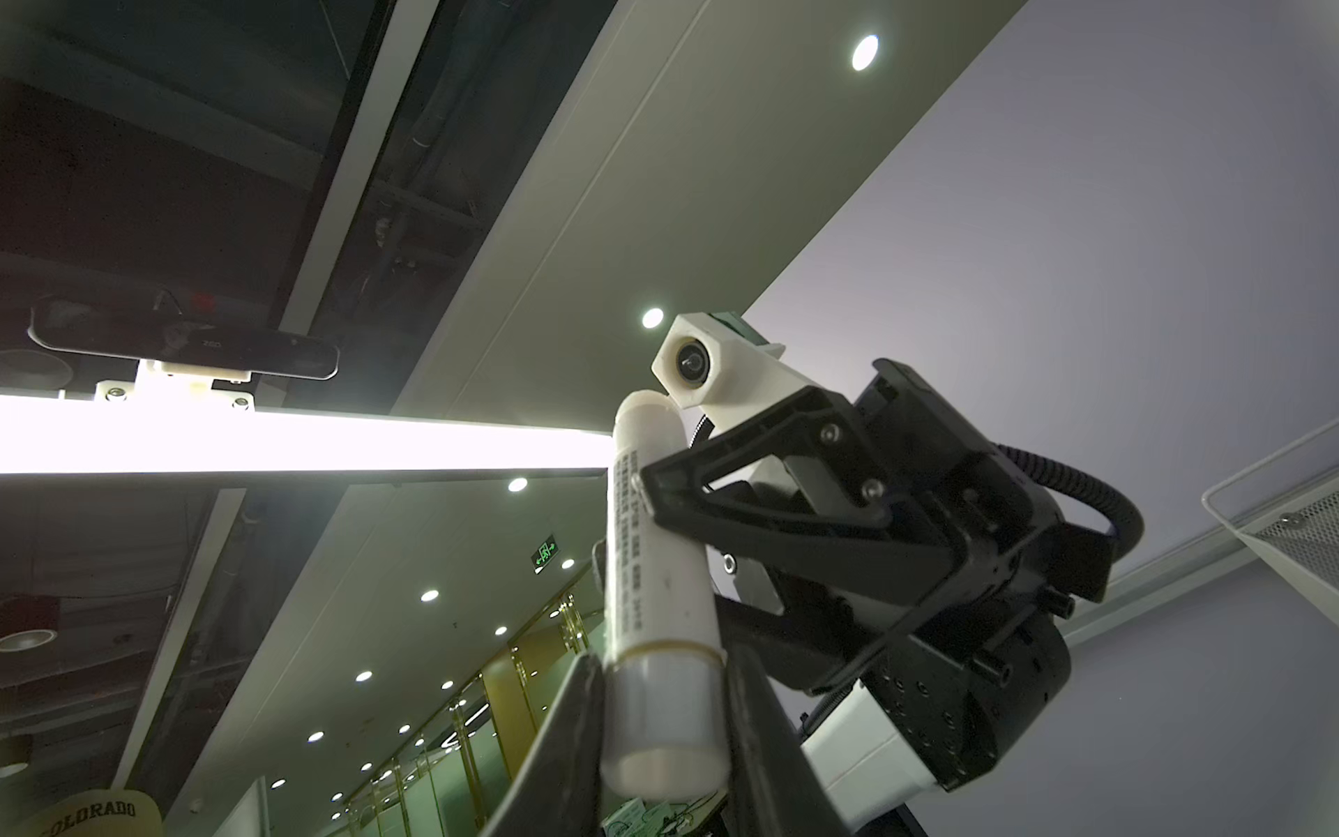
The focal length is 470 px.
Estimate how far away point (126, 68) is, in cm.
163.7
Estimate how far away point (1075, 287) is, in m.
0.53
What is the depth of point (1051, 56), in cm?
55.7
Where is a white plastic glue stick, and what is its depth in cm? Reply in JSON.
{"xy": [667, 748], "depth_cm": 6.8}
